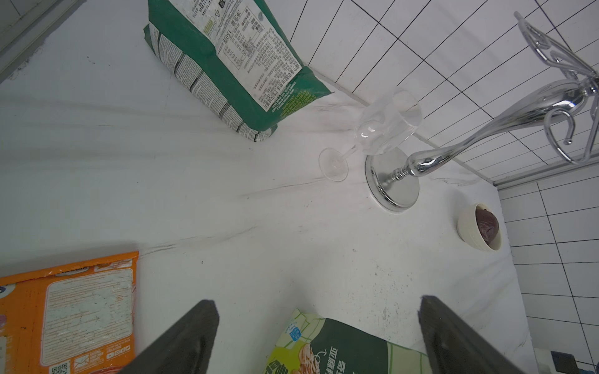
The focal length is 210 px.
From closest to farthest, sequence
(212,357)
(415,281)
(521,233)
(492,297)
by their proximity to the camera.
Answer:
(212,357), (415,281), (492,297), (521,233)

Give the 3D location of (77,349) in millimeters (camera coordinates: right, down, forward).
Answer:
(-202, 132, 183)

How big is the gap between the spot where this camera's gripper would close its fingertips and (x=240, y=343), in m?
0.225

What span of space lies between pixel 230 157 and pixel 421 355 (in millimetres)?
307

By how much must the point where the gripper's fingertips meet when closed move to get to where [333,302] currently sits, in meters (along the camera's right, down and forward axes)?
(0.038, 0.119, 0.236)

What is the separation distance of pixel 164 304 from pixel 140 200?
0.382ft

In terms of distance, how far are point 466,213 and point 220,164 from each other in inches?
22.17

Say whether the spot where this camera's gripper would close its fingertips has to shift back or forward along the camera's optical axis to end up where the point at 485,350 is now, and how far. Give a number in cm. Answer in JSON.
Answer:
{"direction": "back", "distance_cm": 3.1}

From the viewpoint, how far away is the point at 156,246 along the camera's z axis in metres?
0.248

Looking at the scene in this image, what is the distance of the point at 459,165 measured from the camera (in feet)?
2.168

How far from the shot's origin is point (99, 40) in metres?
0.284

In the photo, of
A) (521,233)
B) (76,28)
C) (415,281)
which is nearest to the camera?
(76,28)

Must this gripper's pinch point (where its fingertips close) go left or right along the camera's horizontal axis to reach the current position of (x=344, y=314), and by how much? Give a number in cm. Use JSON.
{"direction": "right", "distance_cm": 5.5}

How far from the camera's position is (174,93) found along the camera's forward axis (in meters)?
0.309

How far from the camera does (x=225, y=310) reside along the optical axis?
0.857ft

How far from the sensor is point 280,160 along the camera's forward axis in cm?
36.2

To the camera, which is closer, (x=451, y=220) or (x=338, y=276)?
(x=338, y=276)

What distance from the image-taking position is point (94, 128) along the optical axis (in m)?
0.252

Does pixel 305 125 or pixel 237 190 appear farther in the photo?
pixel 305 125

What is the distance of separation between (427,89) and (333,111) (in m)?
0.236

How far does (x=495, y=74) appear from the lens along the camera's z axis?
44.6 centimetres

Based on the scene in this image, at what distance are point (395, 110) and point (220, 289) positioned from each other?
30.3 centimetres

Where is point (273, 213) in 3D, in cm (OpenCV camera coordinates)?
(-5.5, 3.7, 32.8)

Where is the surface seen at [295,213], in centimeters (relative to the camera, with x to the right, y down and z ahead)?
(-2.2, 4.0, 34.6)

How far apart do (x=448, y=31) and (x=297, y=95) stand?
34.8 centimetres

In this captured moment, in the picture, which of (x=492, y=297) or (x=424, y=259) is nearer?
(x=424, y=259)

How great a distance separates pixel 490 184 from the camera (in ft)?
2.383
